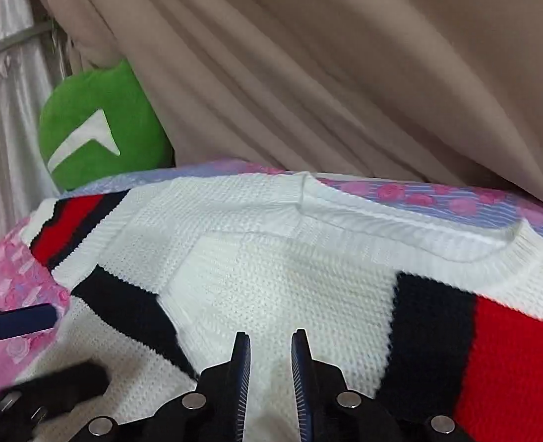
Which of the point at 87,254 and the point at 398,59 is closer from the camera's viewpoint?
the point at 398,59

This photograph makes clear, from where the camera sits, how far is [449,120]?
219mm

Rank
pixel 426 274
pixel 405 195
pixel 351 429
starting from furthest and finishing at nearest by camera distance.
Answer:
pixel 405 195, pixel 426 274, pixel 351 429

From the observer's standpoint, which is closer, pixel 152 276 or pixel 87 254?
pixel 152 276

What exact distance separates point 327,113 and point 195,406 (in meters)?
0.312

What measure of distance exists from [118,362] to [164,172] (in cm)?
29.3

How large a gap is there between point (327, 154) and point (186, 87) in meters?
0.236

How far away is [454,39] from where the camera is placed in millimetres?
156

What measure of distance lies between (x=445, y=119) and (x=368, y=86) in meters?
0.079

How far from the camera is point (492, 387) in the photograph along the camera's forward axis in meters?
0.112

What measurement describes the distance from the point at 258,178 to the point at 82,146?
43.7 centimetres

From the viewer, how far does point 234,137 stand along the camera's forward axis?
43.8cm

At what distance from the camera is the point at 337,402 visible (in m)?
0.072

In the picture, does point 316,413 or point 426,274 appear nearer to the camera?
point 316,413

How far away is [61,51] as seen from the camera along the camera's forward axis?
52.2 centimetres

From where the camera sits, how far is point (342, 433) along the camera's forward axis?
0.213 ft

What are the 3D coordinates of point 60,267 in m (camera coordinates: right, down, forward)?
(-0.238, 0.044, 0.282)

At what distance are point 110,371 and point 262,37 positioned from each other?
1.114 feet

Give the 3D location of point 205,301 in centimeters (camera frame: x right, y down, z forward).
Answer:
(-4.5, 5.3, 19.6)

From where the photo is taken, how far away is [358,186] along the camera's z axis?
0.291m

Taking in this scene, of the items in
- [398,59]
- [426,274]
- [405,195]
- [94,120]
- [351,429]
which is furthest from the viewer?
[94,120]

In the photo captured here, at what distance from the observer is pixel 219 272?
8.13 inches

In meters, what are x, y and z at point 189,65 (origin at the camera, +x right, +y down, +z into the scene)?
(-0.114, -0.227, 0.387)
